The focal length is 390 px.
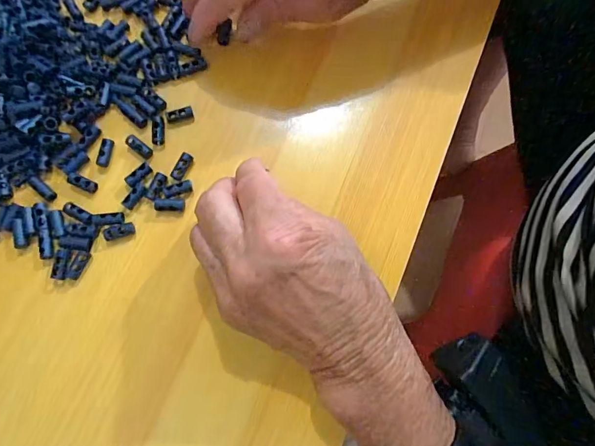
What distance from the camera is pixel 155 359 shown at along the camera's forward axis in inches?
8.70

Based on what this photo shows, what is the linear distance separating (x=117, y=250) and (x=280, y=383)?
0.129 meters

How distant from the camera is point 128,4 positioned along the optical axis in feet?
0.897

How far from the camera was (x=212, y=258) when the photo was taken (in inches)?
7.51

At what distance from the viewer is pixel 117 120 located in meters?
0.254

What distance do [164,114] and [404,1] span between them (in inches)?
7.61

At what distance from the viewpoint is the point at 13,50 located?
0.244 metres

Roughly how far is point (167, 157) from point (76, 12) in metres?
0.131

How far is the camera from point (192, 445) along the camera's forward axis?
0.214 meters

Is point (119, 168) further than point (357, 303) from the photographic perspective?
Yes

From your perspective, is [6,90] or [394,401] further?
[6,90]

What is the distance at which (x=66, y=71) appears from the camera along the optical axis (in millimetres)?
252

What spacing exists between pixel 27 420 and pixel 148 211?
0.135 metres

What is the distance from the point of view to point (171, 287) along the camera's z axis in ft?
0.763

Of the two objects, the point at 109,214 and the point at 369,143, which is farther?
the point at 369,143

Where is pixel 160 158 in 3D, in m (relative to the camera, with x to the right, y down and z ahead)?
(-0.091, -0.043, 0.251)

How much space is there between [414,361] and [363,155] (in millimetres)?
135

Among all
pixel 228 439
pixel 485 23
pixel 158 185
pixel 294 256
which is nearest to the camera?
pixel 294 256

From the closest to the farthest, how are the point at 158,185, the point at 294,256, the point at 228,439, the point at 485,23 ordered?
the point at 294,256, the point at 228,439, the point at 158,185, the point at 485,23

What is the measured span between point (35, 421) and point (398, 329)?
0.205 metres

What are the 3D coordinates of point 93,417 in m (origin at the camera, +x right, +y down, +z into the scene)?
(-0.115, 0.109, 0.210)

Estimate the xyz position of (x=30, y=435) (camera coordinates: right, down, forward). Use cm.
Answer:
(-14.8, 11.7, 20.5)

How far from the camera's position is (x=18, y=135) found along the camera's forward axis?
24.2 cm
